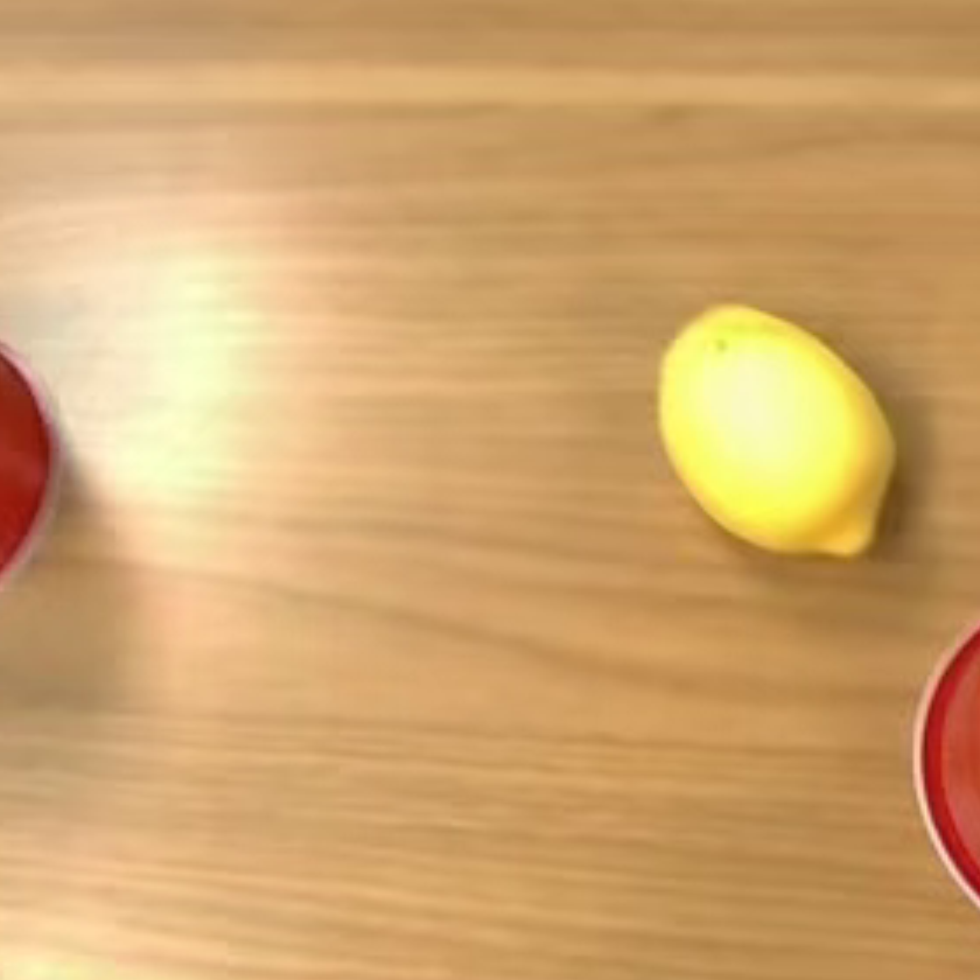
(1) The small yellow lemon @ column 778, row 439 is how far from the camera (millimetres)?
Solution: 319 millimetres.
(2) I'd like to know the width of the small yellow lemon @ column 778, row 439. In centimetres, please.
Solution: 5.9 centimetres.
